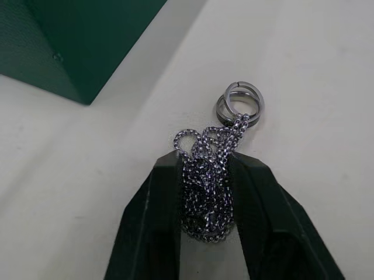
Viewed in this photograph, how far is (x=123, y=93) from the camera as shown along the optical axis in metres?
0.12

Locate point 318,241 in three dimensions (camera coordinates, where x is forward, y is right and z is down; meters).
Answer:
(0.058, 0.034, 0.026)

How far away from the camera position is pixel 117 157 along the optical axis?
0.11 m

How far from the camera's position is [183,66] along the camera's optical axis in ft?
0.44

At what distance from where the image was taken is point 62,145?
109 mm

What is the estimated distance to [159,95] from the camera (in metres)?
0.12

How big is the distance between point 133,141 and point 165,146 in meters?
0.01

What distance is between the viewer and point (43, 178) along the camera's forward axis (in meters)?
0.10

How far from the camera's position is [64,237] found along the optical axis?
0.290 feet

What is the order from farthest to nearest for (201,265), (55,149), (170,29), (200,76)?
1. (170,29)
2. (200,76)
3. (55,149)
4. (201,265)

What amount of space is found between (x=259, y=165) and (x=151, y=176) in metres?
0.04

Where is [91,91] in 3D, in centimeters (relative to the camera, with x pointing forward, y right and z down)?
(11.8, -4.9, -2.5)

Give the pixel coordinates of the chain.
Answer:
(213, 170)

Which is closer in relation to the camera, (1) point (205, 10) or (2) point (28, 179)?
(2) point (28, 179)

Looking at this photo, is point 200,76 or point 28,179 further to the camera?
point 200,76

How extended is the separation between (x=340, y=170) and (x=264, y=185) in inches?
2.37

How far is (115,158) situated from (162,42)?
0.08 meters

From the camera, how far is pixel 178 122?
0.377ft
